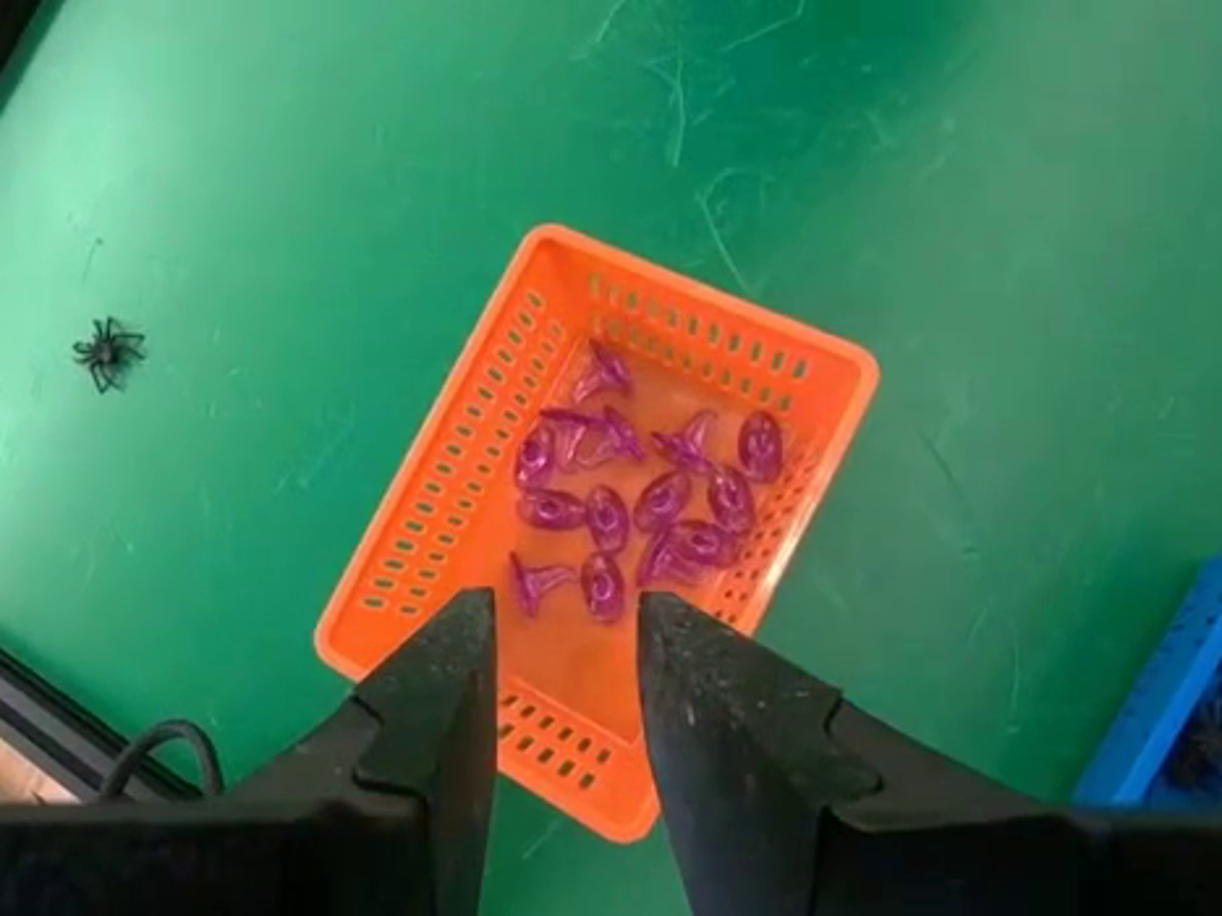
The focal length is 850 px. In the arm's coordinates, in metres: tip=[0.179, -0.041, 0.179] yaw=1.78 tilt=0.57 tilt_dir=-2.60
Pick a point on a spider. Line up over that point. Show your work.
Spider: pixel (108, 354)
Where the gripper would land: (634, 634)
Error right in the picture ≈ -0.221 m
Error up in the picture ≈ 0.119 m
Picture right, in the arm's axes = (cos(yaw), sin(yaw)) = (cos(1.78), sin(1.78)) = (-0.208, 0.978)
Picture up, in the arm's axes = (-sin(yaw), cos(yaw)) = (-0.978, -0.208)
Move = error right × picture right + error up × picture up = -0.221 × (-0.208, 0.978) + 0.119 × (-0.978, -0.208) = (-0.070, -0.241) m
Goal = tip + move = (0.179, -0.041) + (-0.070, -0.241) = (0.109, -0.282) m
Distance to move = √((-0.070)² + (-0.241)²) = 0.251 m
Lined up before the move (within 0.02 m)? 0.251 ≥ 0.02, so no
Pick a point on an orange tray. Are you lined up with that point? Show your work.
Orange tray: pixel (720, 354)
Where the gripper would land: (634, 634)
Error right in the picture ≈ 0.031 m
Error up in the picture ≈ 0.088 m
Picture right, in the arm's axes = (cos(yaw), sin(yaw)) = (cos(1.78), sin(1.78)) = (-0.208, 0.978)
Picture up, in the arm's axes = (-sin(yaw), cos(yaw)) = (-0.978, -0.208)
Move = error right × picture right + error up × picture up = 0.031 × (-0.208, 0.978) + 0.088 × (-0.978, -0.208) = (-0.093, 0.012) m
Goal = tip + move = (0.179, -0.041) + (-0.093, 0.012) = (0.086, -0.029) m
Distance to move = √((-0.093)² + 0.012²) = 0.094 m
Lined up (within 0.02 m)? 0.094 ≥ 0.02, so no
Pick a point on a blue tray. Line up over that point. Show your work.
Blue tray: pixel (1173, 692)
Where the gripper would land: (634, 634)
Error right in the picture ≈ 0.133 m
Error up in the picture ≈ -0.015 m
Picture right, in the arm's axes = (cos(yaw), sin(yaw)) = (cos(1.78), sin(1.78)) = (-0.208, 0.978)
Picture up, in the arm's axes = (-sin(yaw), cos(yaw)) = (-0.978, -0.208)
Move = error right × picture right + error up × picture up = 0.133 × (-0.208, 0.978) + (-0.015) × (-0.978, -0.208) = (-0.013, 0.133) m
Goal = tip + move = (0.179, -0.041) + (-0.013, 0.133) = (0.166, 0.092) m
Distance to move = √((-0.013)² + 0.133²) = 0.134 m
Lined up before the move (within 0.02 m)? 0.134 ≥ 0.02, so no
